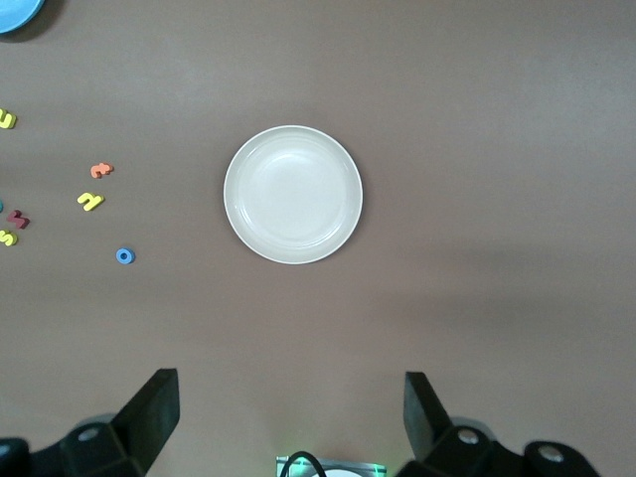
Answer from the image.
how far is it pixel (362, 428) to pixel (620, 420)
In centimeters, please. About 42.8 centimeters
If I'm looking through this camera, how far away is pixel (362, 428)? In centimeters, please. About 66.5 centimeters
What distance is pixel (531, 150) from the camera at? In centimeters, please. About 54.1 centimeters
